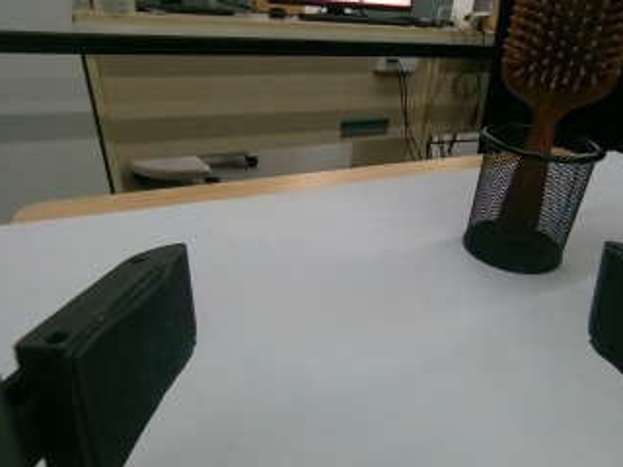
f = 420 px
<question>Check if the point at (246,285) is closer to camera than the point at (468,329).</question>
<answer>No.</answer>
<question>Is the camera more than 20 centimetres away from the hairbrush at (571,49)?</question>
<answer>Yes.</answer>
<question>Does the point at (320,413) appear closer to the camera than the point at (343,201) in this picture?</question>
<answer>Yes.</answer>
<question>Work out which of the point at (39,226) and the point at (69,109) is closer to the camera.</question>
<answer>The point at (39,226).</answer>
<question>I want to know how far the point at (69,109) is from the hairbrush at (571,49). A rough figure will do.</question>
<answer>129 centimetres.</answer>
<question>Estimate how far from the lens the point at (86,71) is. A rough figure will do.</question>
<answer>122 centimetres.</answer>
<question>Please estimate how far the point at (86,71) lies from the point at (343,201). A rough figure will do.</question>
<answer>110 centimetres.</answer>
